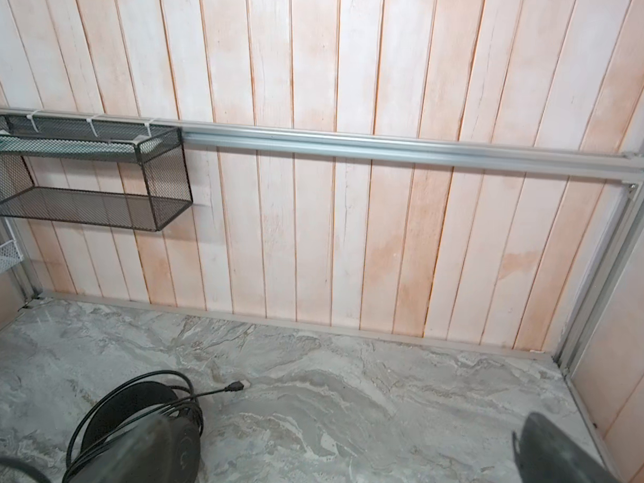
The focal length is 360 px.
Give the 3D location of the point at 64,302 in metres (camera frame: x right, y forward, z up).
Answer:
(-0.570, 0.833, -0.125)

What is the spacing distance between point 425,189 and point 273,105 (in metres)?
0.297

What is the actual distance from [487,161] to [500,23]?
0.600ft

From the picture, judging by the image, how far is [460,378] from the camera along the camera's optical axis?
2.135 ft

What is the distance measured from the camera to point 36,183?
752 mm

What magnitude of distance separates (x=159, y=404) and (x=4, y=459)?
0.207 meters

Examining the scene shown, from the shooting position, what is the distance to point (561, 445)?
0.261ft

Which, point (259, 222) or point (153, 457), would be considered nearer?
point (153, 457)

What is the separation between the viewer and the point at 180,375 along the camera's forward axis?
24.36 inches

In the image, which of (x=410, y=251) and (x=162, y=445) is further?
(x=410, y=251)

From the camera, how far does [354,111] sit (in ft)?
1.918

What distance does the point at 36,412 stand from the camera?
61.3cm

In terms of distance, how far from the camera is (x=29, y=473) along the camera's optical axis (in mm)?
531

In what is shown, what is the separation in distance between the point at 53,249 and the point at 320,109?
68.7 cm

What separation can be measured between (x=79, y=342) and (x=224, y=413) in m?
0.352

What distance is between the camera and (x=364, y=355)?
0.697 metres

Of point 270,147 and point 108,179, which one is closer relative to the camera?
point 270,147

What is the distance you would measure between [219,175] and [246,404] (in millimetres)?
387

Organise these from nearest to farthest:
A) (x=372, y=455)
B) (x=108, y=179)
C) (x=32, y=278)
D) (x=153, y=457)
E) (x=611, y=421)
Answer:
(x=153, y=457) < (x=372, y=455) < (x=611, y=421) < (x=108, y=179) < (x=32, y=278)

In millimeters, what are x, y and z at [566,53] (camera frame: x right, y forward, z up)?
(352, 482, 253)

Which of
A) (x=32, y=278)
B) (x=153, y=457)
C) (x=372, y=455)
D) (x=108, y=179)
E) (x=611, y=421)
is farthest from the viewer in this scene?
(x=32, y=278)

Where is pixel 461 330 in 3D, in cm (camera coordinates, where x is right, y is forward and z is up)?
(29.5, 74.0, -17.6)

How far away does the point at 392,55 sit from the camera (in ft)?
1.754
